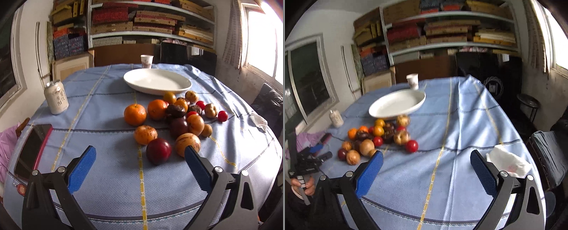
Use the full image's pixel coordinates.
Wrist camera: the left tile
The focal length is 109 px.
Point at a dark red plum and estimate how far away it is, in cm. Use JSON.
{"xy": [158, 153], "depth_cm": 14.6}
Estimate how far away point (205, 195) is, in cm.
9.8
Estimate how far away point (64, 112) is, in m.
0.264
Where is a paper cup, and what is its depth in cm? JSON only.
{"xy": [146, 61], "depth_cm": 55.5}
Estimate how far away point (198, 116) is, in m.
0.195
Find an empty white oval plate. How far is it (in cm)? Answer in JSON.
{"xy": [157, 81], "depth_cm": 42.9}
